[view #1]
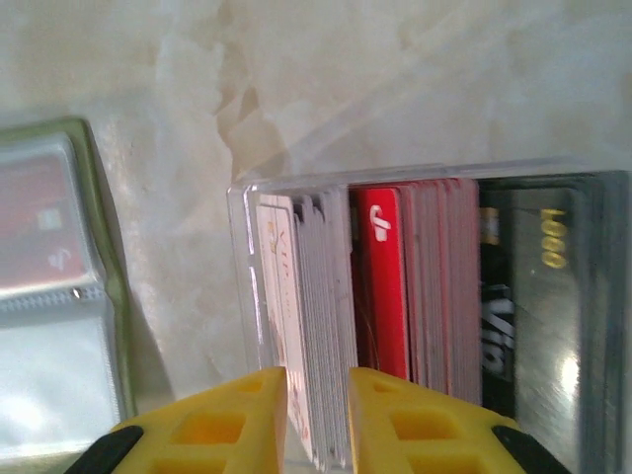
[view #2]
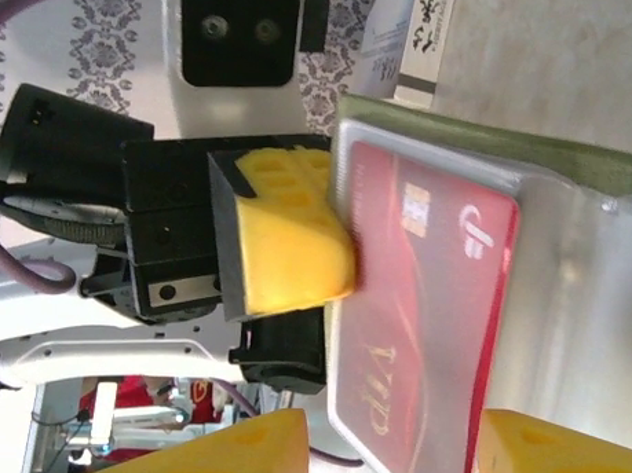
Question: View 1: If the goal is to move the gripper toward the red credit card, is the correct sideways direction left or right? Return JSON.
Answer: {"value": "left"}

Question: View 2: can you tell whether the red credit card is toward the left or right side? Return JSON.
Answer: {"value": "right"}

